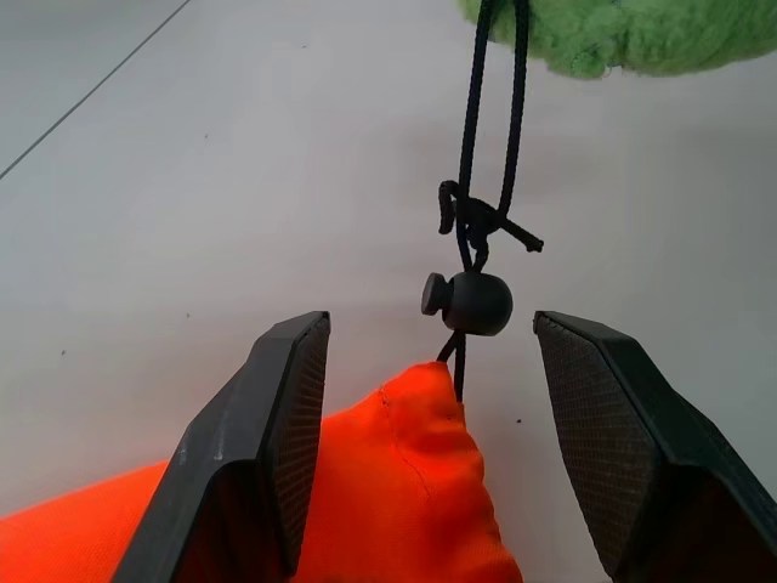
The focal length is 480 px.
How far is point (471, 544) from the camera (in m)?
0.095
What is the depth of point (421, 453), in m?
0.105
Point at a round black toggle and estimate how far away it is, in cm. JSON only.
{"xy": [474, 303], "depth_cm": 9.6}
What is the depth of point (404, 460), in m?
0.105
